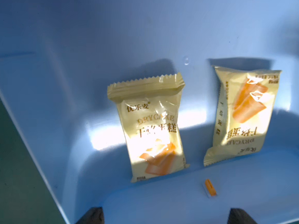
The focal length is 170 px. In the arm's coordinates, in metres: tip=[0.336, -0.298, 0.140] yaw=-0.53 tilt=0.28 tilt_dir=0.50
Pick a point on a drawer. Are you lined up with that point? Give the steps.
Drawer: pixel (81, 50)
Where the gripper would land: (155, 159)
Gap right in the image: about -0.059 m
Gap up in the image: about 0.092 m
Image right, in the arm's axes = (cos(yaw), sin(yaw)) = (cos(-0.53), sin(-0.53)) = (0.863, -0.506)
Image up, in the arm's axes = (-sin(yaw), cos(yaw)) = (0.506, 0.863)
Move = gap right * image right + gap up * image up = -0.059 * (0.863, -0.506) + 0.092 * (0.506, 0.863) = (-0.004, 0.109) m
Goal = tip + move = (0.336, -0.298) + (-0.004, 0.109) = (0.332, -0.189) m
Length of the move = sqrt((-0.004)^2 + 0.109^2) = 0.109 m
Lined up (within 0.02 m)? 0.109 >= 0.02, so no
